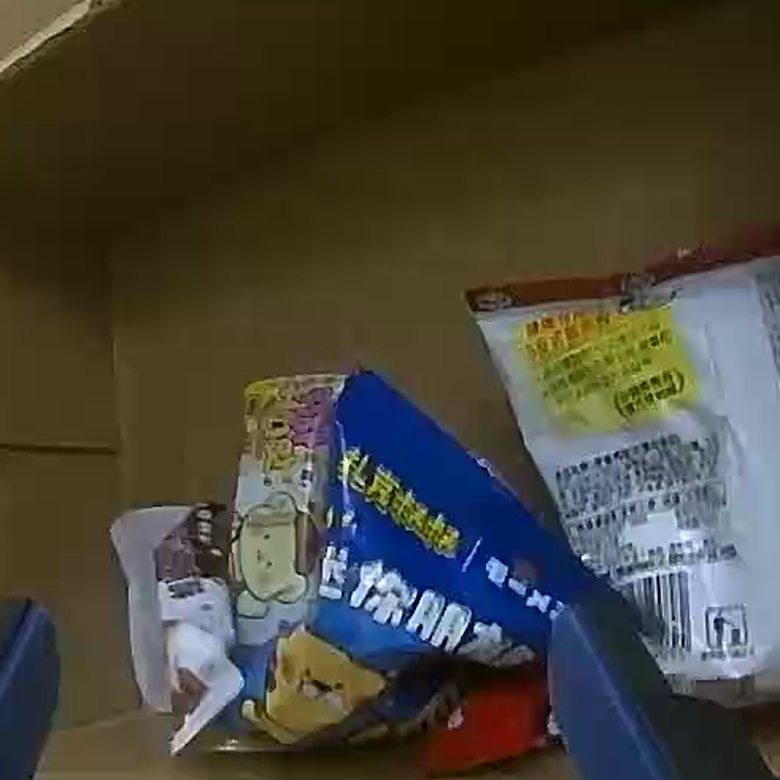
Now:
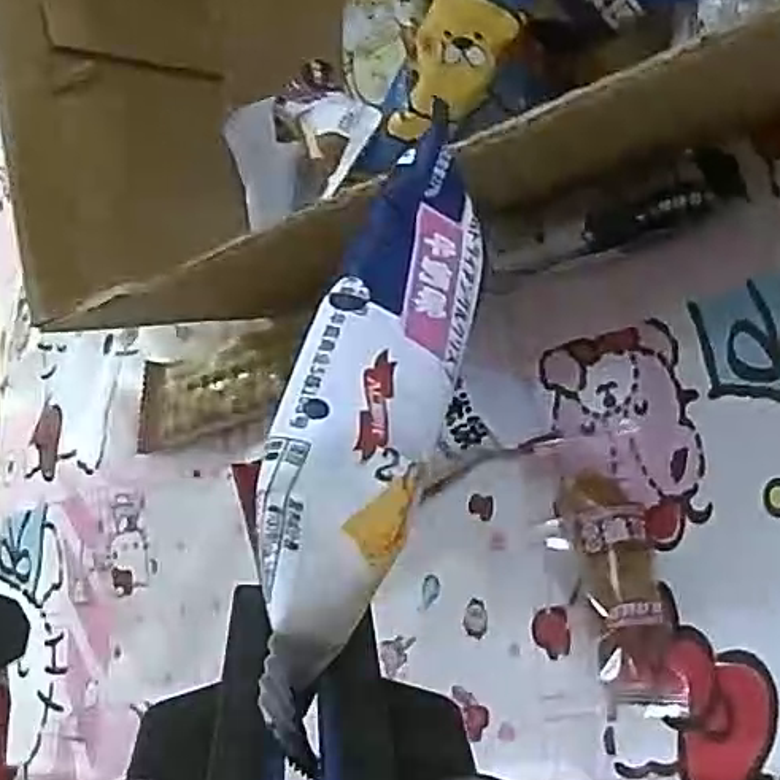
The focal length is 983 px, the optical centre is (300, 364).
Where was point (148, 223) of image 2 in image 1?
hidden
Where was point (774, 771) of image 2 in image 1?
out of view
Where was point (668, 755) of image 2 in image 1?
out of view
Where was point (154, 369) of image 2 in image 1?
hidden
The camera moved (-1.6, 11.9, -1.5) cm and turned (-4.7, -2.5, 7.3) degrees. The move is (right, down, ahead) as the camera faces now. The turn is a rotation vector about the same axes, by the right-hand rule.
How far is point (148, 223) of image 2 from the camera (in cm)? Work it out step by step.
Match in image 1: hidden, so can't triangulate
Depth by eye ≈ 32.0 cm
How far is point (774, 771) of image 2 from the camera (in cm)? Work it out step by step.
Match in image 1: out of view, so can't triangulate
Depth by eye ≈ 18.5 cm
